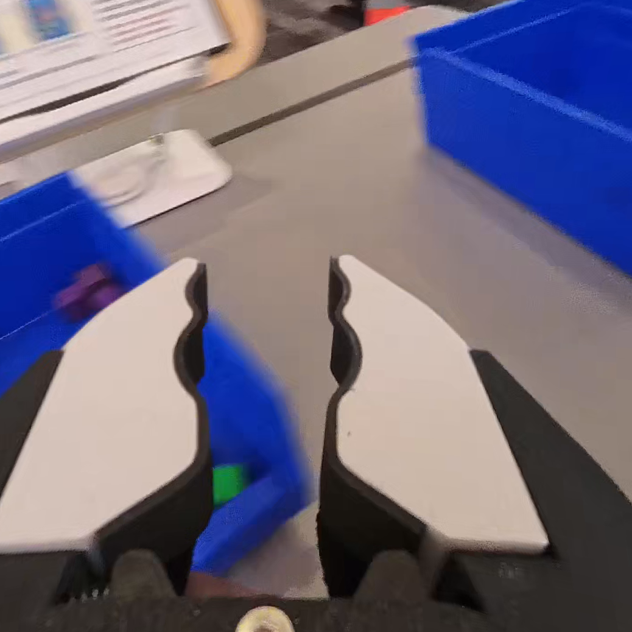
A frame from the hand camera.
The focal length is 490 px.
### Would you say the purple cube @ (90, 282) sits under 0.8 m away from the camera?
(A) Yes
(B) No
A

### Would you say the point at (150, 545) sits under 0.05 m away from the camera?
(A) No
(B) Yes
A

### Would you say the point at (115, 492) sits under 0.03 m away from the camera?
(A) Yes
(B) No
B

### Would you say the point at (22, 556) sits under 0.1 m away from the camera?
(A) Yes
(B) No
A

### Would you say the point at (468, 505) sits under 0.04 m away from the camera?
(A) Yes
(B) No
B

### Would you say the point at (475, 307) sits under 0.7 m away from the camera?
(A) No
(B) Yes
B

